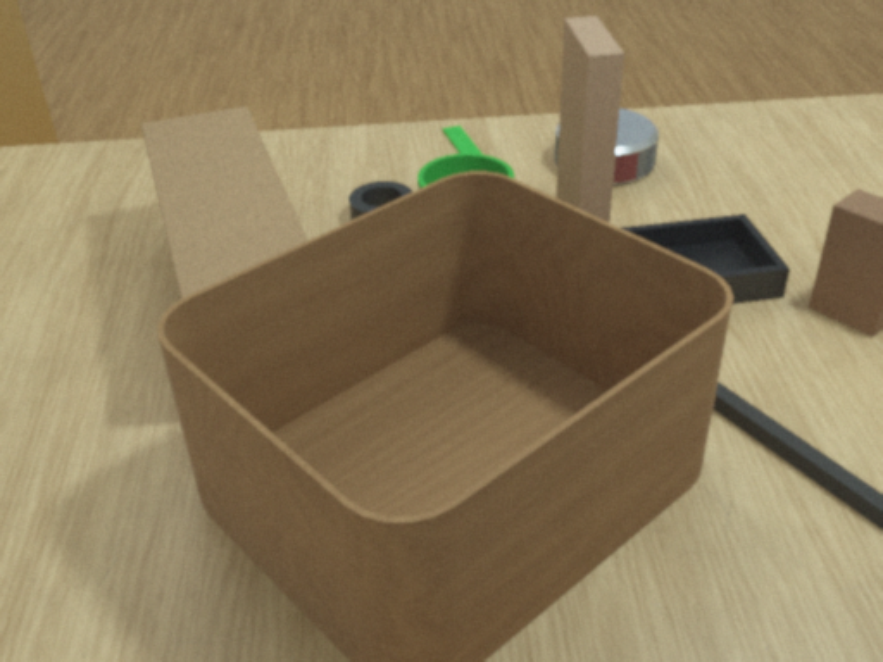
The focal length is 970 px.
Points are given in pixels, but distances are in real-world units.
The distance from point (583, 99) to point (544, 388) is 20.1 centimetres.
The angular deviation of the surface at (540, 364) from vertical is 89°.
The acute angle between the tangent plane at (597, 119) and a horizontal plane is 90°.
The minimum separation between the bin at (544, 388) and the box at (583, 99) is 10.5 centimetres.
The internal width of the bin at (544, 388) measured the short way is 19.1 centimetres.
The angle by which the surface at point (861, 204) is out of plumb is 89°.
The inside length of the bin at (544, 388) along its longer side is 22.6 centimetres.
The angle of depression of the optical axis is 37°.
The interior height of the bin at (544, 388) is 11.2 centimetres.
